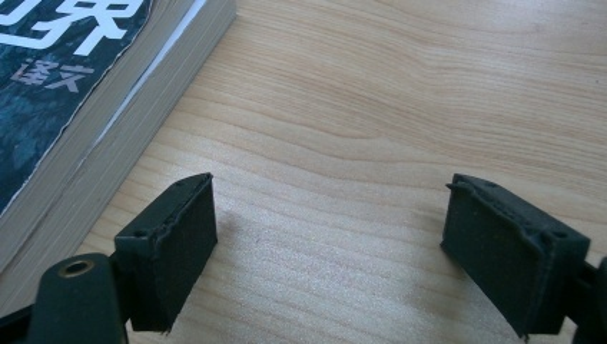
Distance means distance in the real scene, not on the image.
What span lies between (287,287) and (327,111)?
0.07m

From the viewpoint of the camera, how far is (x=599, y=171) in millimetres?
114

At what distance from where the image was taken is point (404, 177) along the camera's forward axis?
0.372 feet

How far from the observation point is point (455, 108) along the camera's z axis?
128mm

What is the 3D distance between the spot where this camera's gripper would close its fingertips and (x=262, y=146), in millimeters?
30

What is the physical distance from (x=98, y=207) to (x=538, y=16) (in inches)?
8.49

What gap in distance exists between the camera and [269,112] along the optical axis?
0.13 metres

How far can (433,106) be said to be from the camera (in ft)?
0.42

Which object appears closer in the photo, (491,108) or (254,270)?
(254,270)

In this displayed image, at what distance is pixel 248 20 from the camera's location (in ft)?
0.51

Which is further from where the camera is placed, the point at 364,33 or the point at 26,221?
the point at 364,33

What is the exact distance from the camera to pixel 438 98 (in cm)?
13.1

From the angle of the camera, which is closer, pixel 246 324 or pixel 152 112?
pixel 246 324

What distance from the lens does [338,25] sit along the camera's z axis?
154 mm

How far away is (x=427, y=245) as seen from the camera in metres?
0.10

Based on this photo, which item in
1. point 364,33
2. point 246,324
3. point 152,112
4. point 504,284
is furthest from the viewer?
point 364,33

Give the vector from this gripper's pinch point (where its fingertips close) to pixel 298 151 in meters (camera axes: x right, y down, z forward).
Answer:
(-0.011, -0.014, 0.007)

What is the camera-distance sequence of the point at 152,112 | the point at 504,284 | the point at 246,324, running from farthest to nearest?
the point at 152,112 > the point at 246,324 > the point at 504,284

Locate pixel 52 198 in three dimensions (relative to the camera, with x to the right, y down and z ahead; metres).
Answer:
(-0.071, 0.008, 0.087)

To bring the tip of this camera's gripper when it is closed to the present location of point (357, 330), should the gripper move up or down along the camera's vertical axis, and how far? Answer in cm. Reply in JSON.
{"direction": "down", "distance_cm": 4.0}

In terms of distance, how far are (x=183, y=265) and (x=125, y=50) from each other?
77 millimetres

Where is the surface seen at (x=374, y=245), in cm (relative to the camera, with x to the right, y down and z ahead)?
(2.3, 2.4, 10.2)

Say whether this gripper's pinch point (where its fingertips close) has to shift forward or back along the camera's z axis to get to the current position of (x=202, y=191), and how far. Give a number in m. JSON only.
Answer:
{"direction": "back", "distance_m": 0.033}

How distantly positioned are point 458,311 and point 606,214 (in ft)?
0.21

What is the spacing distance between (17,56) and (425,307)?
0.517 ft

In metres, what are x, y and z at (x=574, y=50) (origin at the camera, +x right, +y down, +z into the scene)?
(0.127, -0.056, 0.144)

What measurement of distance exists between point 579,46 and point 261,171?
0.523ft
